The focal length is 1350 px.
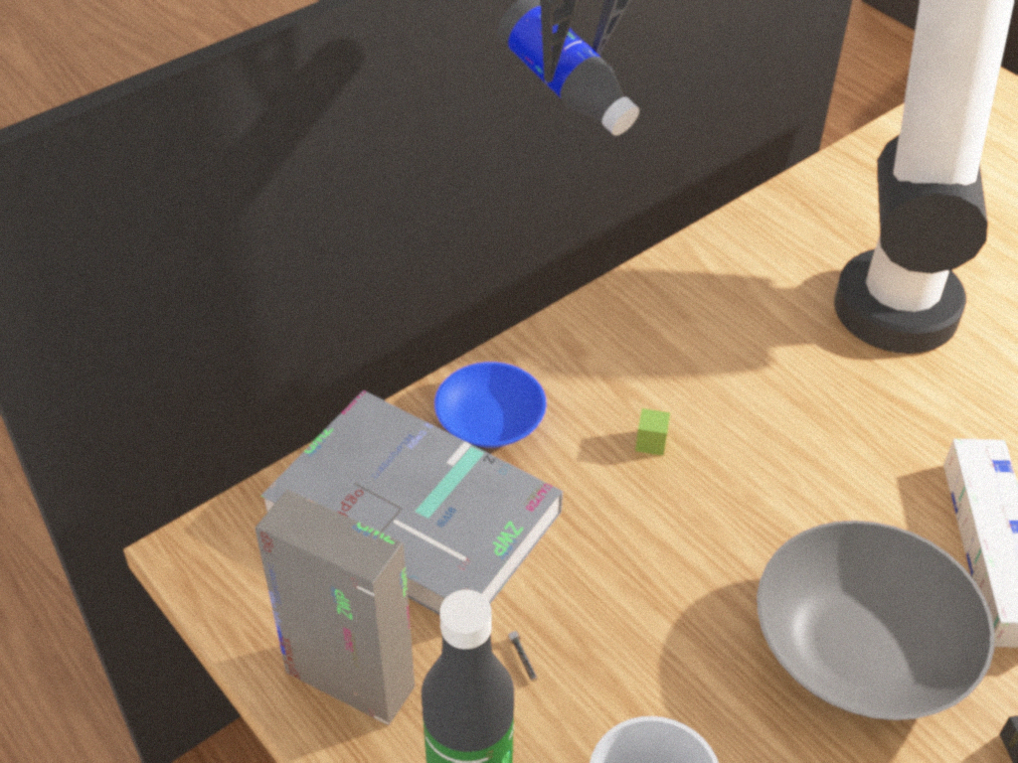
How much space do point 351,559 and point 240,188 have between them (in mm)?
489

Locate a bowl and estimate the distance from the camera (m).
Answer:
(875,620), 1.059 m

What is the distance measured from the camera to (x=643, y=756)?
924 mm

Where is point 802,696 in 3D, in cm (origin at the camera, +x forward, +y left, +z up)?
(101.7, -22.2, -23.8)

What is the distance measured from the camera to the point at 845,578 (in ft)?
3.539

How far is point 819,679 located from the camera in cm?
101.9

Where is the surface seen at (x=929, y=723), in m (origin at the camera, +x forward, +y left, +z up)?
(1.003, -0.313, -0.255)

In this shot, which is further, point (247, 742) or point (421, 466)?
point (247, 742)

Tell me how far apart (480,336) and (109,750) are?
732 millimetres

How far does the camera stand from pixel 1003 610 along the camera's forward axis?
1030 mm

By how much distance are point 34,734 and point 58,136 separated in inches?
38.92

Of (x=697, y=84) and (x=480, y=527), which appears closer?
(x=480, y=527)

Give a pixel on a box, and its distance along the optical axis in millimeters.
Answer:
(988, 526), 1084 millimeters

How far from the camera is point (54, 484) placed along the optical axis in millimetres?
1305

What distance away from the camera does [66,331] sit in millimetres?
1202

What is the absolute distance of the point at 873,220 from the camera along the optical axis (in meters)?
1.395

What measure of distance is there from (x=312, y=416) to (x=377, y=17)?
477 mm

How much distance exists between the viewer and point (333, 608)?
913 mm

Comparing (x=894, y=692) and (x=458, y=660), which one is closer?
(x=458, y=660)
